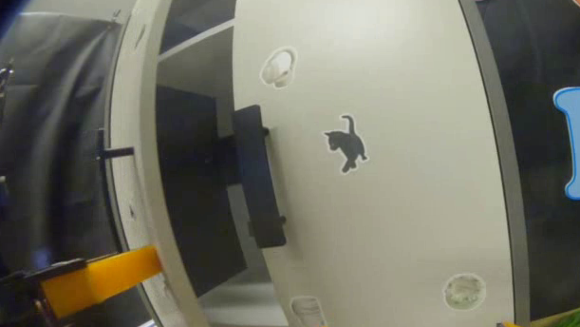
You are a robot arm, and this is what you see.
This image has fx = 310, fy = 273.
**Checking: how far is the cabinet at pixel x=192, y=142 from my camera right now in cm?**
61.7 centimetres.

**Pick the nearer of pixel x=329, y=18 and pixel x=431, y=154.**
Pixel x=431, y=154.

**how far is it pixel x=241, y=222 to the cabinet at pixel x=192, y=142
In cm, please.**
22.3 centimetres.

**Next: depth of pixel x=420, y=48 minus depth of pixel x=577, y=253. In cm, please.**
-17.3 centimetres.

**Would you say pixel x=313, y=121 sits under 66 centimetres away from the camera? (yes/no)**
Yes.

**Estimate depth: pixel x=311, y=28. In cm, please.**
29.8 centimetres.

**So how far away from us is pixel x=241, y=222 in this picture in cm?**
66.0 centimetres.

